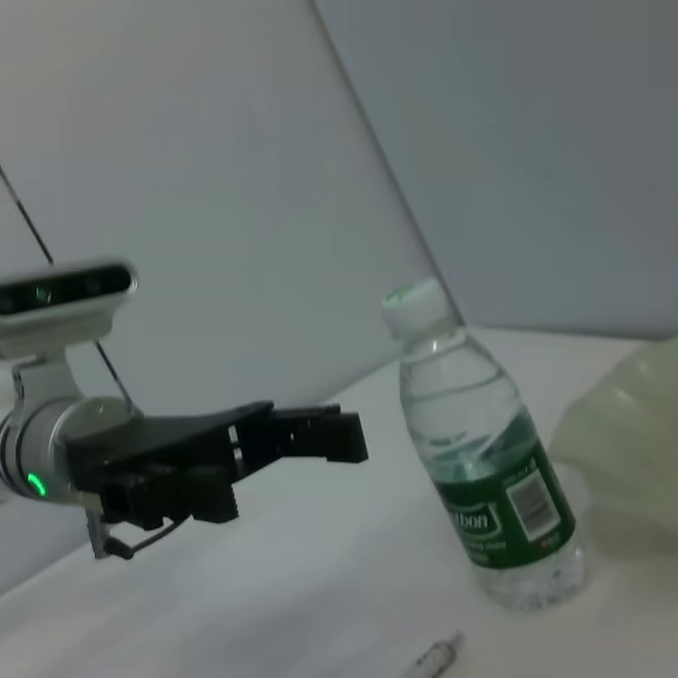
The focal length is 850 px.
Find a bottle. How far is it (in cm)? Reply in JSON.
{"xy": [478, 468], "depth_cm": 42.2}
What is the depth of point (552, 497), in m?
0.431
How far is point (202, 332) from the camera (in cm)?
87.2
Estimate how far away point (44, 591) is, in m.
0.781
